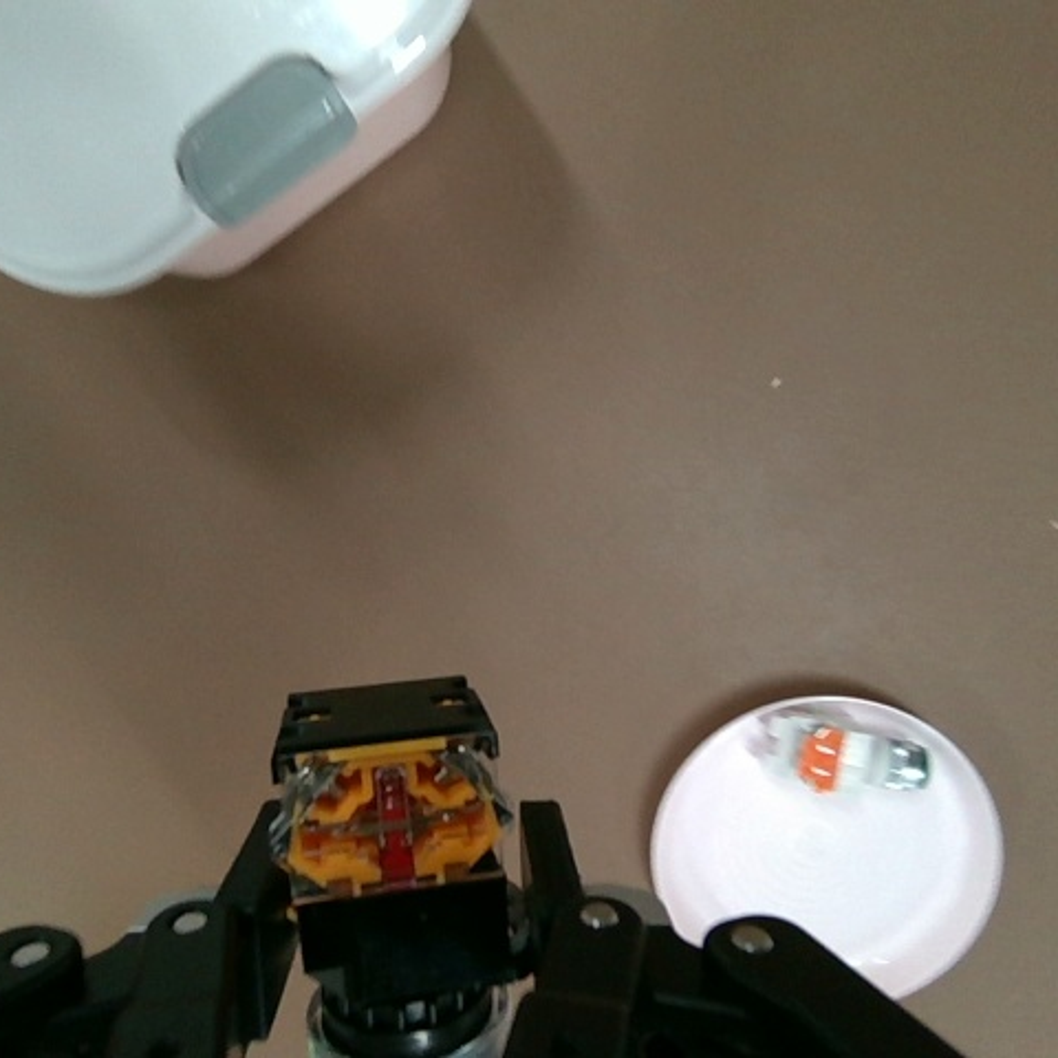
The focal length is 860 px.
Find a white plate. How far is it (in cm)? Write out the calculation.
Position in the image: (887, 871)
Opposite edges: (668, 791), (1000, 880)
Size in pixels = √((1000 − 668)² + (880 − 791)²) = 344 px
Actual size ≈ 18.5 cm
Depth = focal length × actual size / size in pixels = 860 × 18.5 / 344 = 46.2 cm
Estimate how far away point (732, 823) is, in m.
0.479
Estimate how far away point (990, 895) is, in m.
0.460
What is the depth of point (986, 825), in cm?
45.7
